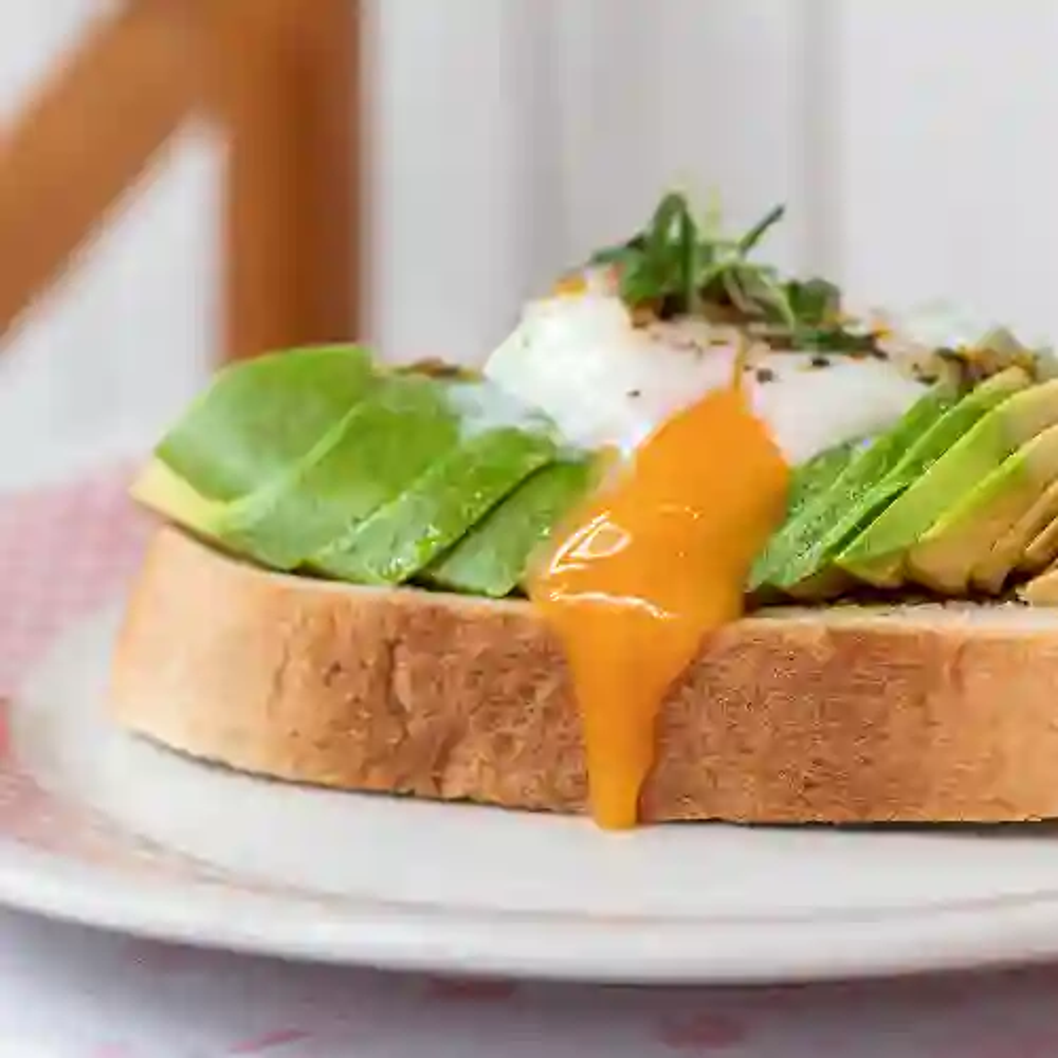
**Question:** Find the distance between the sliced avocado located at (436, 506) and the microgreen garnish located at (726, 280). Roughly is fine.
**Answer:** 7 centimetres.

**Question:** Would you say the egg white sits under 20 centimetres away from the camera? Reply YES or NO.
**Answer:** NO.

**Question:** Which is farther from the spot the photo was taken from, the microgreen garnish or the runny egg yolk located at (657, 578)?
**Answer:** The microgreen garnish.

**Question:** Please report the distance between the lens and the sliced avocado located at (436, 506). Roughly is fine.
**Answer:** 38 centimetres.

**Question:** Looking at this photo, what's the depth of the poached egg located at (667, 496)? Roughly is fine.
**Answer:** 37 centimetres.

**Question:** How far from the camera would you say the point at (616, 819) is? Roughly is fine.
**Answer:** 37 centimetres.

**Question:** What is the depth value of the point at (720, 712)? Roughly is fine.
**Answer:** 37 centimetres.

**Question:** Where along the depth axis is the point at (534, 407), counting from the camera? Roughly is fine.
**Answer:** 41 centimetres.

